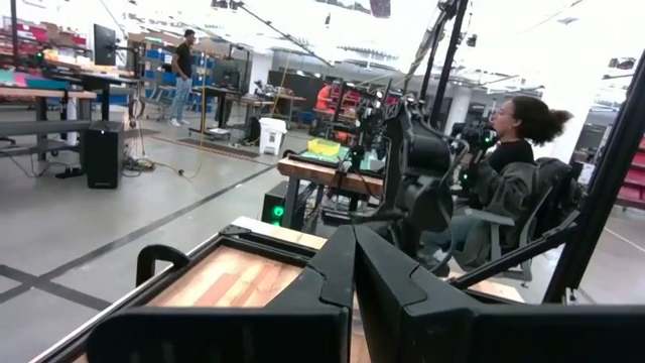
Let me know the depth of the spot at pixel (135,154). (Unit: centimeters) 434.4 cm
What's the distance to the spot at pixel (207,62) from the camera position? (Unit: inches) 214.9 in
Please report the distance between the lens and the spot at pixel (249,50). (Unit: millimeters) 5490 mm
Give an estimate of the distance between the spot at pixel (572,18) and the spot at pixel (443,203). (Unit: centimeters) 545.7 cm
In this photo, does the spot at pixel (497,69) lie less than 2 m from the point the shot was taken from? No
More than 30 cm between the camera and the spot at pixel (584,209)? Yes
